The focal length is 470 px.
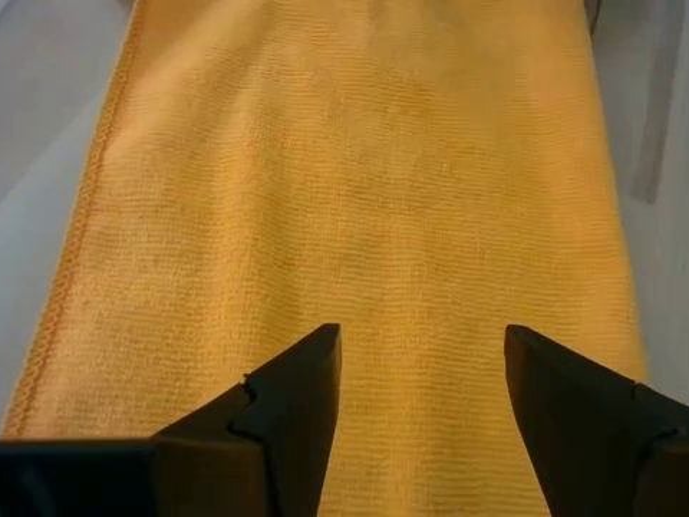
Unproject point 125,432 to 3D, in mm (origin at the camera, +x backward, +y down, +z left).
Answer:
(-133, 49, 61)

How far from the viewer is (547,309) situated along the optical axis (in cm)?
15.2

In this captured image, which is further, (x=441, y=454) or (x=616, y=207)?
(x=616, y=207)

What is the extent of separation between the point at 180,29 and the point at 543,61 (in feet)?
0.500

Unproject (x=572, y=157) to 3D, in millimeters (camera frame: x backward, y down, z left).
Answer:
(-177, -40, -90)

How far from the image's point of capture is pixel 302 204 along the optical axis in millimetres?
165

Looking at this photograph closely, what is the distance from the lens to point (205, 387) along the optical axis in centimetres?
13.7

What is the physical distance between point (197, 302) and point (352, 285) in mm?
49

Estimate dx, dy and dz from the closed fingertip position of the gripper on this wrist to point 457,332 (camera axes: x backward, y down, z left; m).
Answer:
(-0.039, 0.004, -0.017)

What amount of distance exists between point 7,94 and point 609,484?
0.713 feet

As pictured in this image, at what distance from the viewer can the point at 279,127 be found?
17.3cm

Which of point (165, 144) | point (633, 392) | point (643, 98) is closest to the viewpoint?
point (633, 392)

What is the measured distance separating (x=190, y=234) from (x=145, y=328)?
33 mm

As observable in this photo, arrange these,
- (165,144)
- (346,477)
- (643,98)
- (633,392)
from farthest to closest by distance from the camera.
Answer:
(643,98), (165,144), (346,477), (633,392)

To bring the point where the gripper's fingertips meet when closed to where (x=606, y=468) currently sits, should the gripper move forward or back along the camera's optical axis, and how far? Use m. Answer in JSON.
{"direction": "back", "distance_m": 0.045}

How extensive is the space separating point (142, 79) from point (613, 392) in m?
0.184

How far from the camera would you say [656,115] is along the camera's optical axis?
0.646 ft

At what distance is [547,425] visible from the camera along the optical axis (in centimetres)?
8.1

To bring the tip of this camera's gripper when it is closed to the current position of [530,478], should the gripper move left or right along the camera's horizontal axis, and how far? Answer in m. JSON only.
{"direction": "right", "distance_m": 0.035}

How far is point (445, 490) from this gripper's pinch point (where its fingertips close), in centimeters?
5.1

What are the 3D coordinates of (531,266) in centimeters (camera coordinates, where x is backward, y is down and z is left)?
(-15.8, 0.3, -6.6)

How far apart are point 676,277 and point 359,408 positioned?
0.429ft

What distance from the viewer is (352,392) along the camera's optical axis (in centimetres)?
13.9

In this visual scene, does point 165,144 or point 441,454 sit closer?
point 441,454

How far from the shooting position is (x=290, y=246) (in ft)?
0.519

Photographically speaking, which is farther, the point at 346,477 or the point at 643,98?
the point at 643,98

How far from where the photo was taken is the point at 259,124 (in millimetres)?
172
